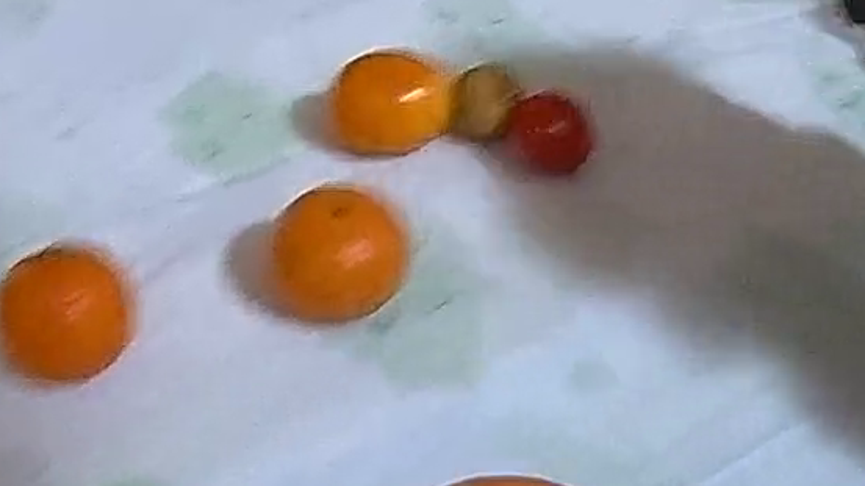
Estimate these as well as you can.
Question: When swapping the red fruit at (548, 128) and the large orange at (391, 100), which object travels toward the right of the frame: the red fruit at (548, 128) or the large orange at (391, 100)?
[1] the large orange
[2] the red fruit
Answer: 1

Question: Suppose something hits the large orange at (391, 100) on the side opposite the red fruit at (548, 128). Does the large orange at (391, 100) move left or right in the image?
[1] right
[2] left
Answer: 1

